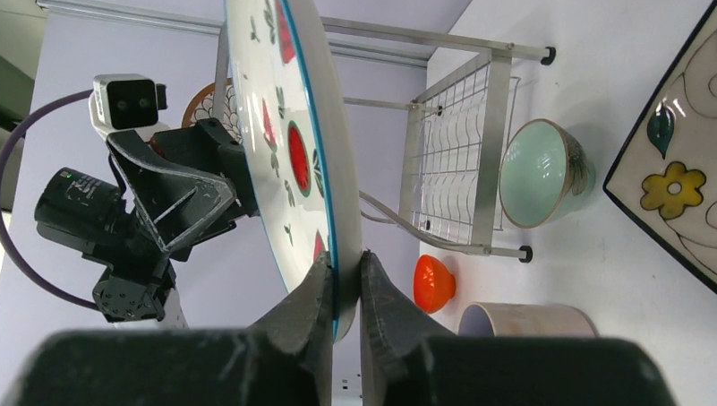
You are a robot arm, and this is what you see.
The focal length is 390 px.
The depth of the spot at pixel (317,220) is 18.2 centimeters.
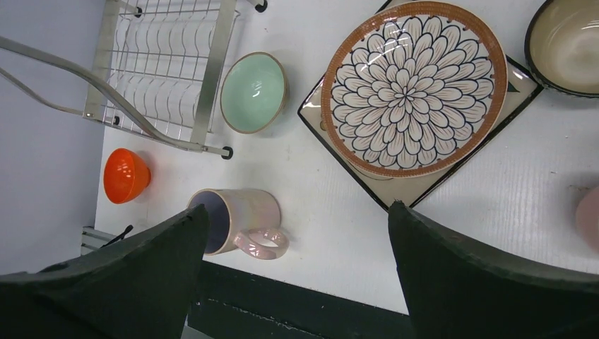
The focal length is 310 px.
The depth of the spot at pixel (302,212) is 45.8 centimeters.
